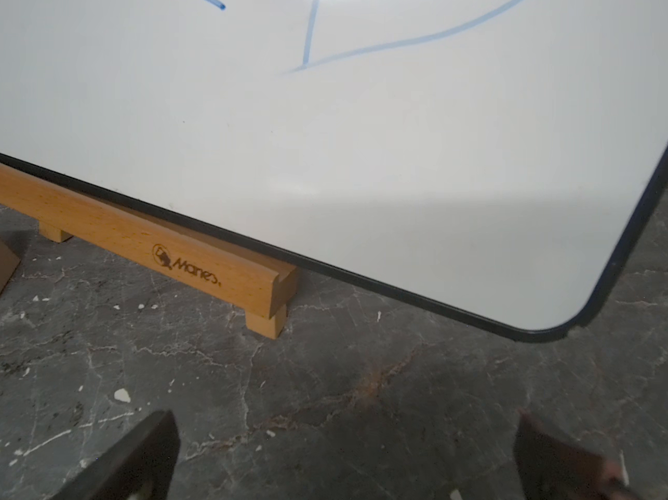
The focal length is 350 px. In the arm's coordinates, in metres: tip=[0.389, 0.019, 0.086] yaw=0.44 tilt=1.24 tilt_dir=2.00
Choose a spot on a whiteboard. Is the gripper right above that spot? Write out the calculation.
Whiteboard: pixel (356, 133)
Going straight down, the gripper lands at: (345, 487)
Error right in the image: about -0.002 m
Error up in the image: about 0.092 m
Image right, in the arm's axes = (cos(yaw), sin(yaw)) = (cos(0.44), sin(0.44)) = (0.905, 0.426)
Image up, in the arm's axes = (-sin(yaw), cos(yaw)) = (-0.426, 0.905)
Move = error right * image right + error up * image up = -0.002 * (0.905, 0.426) + 0.092 * (-0.426, 0.905) = (-0.041, 0.082) m
Goal = tip + move = (0.389, 0.019) + (-0.041, 0.082) = (0.348, 0.101) m
Length of the move = sqrt((-0.041)^2 + 0.082^2) = 0.092 m
Lined up (within 0.02 m)? 0.092 >= 0.02, so no
